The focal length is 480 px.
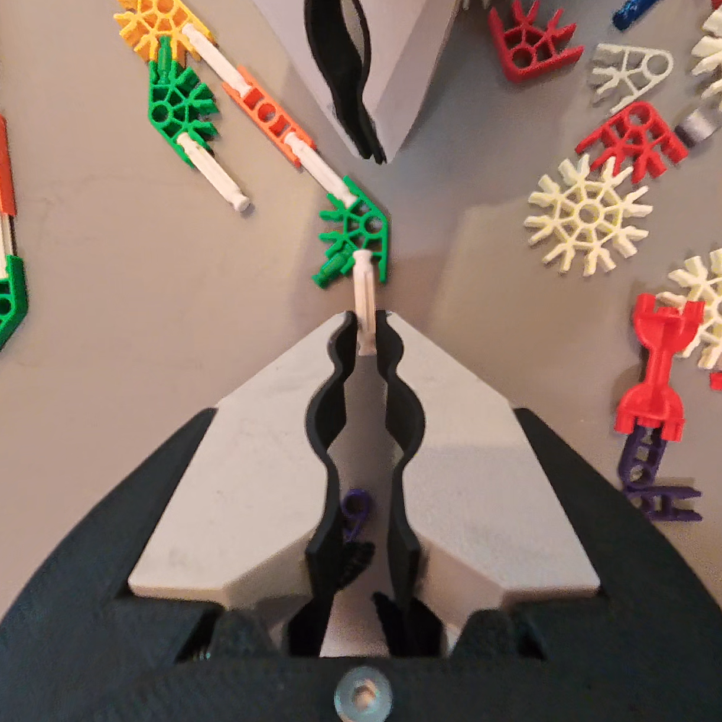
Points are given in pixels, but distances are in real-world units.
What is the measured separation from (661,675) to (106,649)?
65 mm

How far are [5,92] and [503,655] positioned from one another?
24.0cm

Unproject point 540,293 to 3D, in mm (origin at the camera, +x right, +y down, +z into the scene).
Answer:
(61, -23, 159)

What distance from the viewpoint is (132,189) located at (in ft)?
0.58

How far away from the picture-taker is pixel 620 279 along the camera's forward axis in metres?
0.16

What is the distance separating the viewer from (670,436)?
0.15 metres

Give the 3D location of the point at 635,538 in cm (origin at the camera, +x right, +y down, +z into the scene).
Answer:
(4.0, 2.6, 6.9)

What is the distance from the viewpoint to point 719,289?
14.9 cm

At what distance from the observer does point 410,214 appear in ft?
0.54

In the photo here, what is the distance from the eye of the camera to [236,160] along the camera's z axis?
0.566 ft

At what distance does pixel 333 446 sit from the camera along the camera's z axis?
0.555ft

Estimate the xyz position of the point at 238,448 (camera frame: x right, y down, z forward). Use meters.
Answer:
(-0.022, 0.016, 0.086)

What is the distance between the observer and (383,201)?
16.6 cm

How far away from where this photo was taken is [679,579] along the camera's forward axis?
0.207ft
